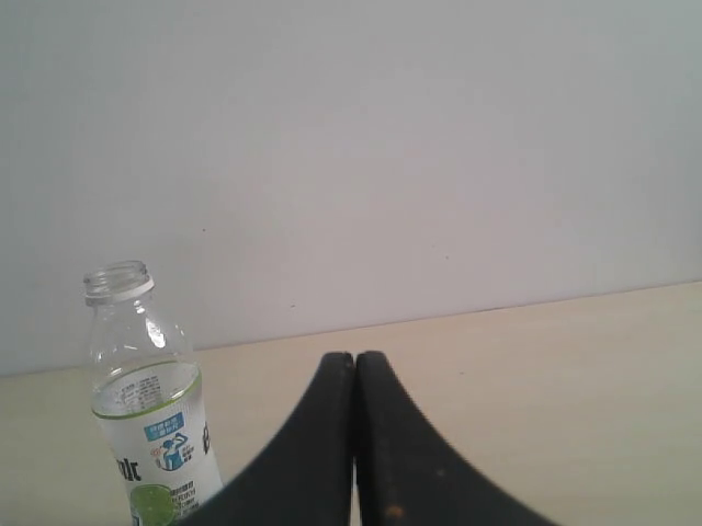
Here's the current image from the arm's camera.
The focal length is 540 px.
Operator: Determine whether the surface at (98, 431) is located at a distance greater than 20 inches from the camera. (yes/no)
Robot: yes
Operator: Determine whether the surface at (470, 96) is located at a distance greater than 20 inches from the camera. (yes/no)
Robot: yes
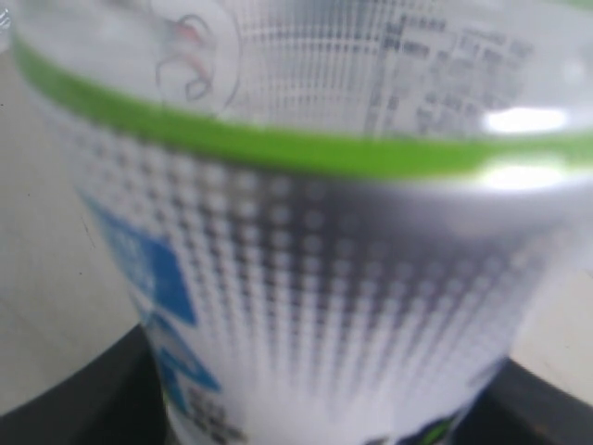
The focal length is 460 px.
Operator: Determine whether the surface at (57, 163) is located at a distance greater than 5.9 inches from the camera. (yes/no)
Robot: yes
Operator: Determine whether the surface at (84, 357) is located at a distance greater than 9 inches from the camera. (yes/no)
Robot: no
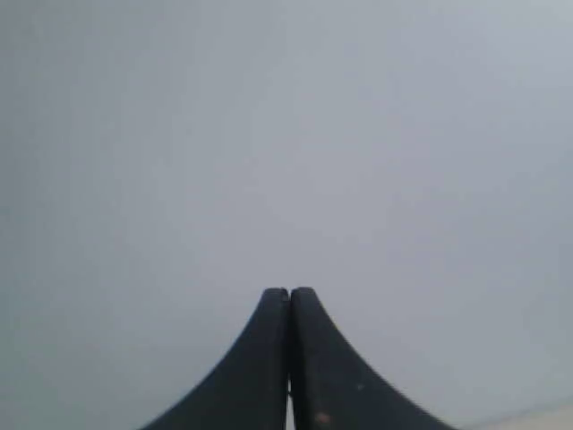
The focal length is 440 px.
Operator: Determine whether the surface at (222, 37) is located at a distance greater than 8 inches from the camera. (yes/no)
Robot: yes
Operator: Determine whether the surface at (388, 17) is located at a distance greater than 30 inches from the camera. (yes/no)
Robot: no
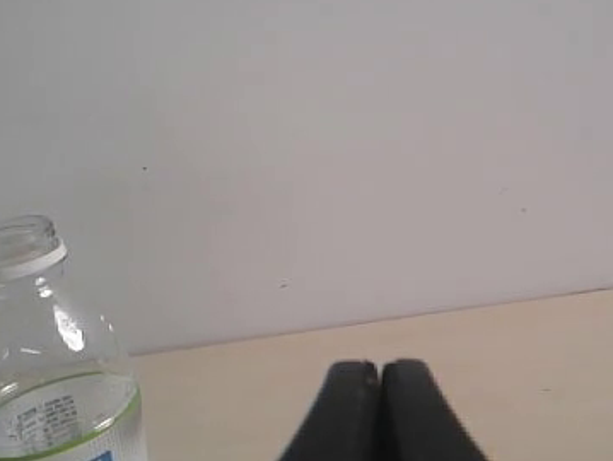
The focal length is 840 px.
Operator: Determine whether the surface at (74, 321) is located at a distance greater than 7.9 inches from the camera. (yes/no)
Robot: yes
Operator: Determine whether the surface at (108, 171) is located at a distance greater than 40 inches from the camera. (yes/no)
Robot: no
